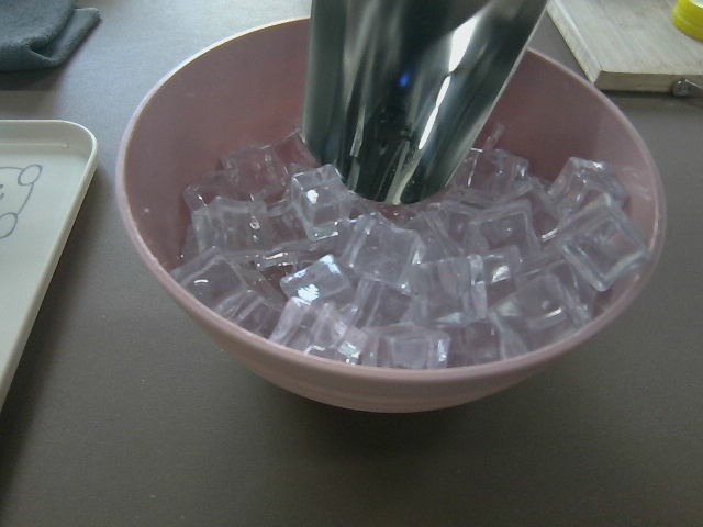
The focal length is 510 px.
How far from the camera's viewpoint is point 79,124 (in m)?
0.343

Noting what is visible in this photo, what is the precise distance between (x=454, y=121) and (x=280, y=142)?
0.298 ft

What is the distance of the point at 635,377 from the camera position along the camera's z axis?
0.244 metres

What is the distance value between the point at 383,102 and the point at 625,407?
0.574 feet

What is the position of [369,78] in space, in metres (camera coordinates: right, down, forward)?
(0.007, -0.075, 0.205)

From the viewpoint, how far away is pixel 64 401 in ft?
0.735

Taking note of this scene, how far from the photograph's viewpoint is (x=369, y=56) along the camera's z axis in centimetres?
20.0

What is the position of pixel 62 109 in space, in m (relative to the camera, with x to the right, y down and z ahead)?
(-0.201, -0.109, 0.352)

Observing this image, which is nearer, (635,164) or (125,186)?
(125,186)

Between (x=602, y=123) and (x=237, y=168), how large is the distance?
0.164 metres

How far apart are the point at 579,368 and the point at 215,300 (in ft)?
0.573

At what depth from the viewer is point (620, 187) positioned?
20.0 cm

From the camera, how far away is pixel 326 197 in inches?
8.90

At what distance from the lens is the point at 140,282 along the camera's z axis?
0.871 ft

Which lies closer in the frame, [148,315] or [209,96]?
[209,96]

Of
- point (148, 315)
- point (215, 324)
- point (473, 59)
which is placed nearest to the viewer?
point (215, 324)

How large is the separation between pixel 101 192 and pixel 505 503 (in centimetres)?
27.1

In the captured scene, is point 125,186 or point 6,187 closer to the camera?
point 125,186

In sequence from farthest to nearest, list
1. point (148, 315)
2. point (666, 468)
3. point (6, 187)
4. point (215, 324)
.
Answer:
point (6, 187), point (148, 315), point (666, 468), point (215, 324)

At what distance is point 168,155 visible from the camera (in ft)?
0.696

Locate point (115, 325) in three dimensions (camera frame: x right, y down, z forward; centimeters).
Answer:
(-11.5, 2.9, 24.9)

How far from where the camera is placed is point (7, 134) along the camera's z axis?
0.323 metres
